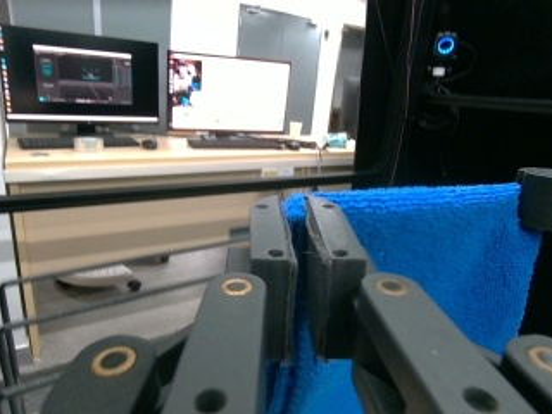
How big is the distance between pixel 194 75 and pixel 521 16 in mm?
1260

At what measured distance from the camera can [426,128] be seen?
1566mm

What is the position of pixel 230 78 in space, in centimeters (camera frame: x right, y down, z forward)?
(-22.1, -61.3, 177.6)

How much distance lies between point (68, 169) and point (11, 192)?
0.181 m

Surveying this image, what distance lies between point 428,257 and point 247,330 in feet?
0.370

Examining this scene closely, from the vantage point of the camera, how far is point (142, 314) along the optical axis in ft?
5.383

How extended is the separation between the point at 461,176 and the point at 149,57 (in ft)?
4.596

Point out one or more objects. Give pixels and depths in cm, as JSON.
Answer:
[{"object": "blue towel", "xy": [439, 250], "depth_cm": 15.3}]

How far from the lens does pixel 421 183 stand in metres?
1.645

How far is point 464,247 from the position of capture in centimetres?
16.2

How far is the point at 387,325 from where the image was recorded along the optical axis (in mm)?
61

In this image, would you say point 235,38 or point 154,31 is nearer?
point 154,31

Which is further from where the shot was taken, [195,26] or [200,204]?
[195,26]

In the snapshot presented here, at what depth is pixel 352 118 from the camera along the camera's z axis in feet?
7.976

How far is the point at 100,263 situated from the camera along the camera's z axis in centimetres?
137.9

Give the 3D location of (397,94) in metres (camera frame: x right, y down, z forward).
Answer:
(0.473, -0.442, 1.493)

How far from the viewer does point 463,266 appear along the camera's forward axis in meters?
0.165

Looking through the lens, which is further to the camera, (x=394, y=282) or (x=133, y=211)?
(x=133, y=211)
